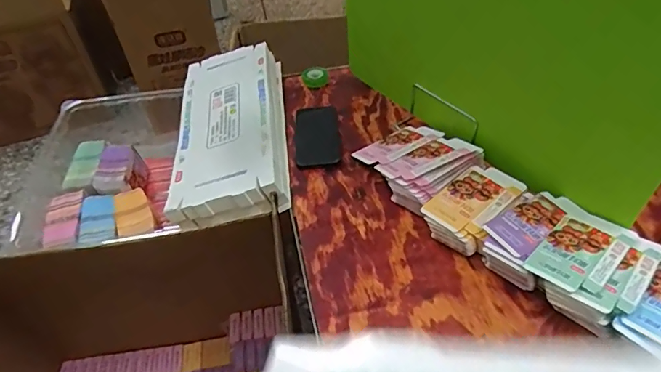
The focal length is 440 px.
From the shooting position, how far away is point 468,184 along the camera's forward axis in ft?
2.16

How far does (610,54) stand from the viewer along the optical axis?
2.900 feet

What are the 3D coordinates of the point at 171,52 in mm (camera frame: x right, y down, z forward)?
(-572, -480, 1598)

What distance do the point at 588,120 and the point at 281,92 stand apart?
2.108 ft

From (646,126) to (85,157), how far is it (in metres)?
1.17

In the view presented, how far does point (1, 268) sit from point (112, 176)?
0.882ft

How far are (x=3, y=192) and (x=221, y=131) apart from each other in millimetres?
1346

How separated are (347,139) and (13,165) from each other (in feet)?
5.26

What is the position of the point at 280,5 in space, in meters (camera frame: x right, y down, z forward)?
(-0.295, -1.070, 2.628)

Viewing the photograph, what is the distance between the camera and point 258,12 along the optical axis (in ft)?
8.37

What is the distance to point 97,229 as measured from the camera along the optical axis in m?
0.79

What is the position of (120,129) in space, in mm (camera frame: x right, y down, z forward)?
(-829, -222, 1748)

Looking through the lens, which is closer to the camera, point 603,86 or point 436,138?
point 436,138

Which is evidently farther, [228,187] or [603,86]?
[603,86]

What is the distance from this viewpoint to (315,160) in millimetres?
774

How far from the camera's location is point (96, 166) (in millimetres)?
901

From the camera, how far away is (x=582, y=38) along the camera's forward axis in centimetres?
88.3

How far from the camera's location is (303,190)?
73.4cm

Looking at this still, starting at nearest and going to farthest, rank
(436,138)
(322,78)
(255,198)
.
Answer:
1. (255,198)
2. (436,138)
3. (322,78)

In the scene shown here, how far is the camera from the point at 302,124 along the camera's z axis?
85.8cm

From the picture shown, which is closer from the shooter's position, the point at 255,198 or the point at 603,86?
the point at 255,198

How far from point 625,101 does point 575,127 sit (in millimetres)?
99

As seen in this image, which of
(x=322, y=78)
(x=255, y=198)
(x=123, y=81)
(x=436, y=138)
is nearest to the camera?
(x=255, y=198)
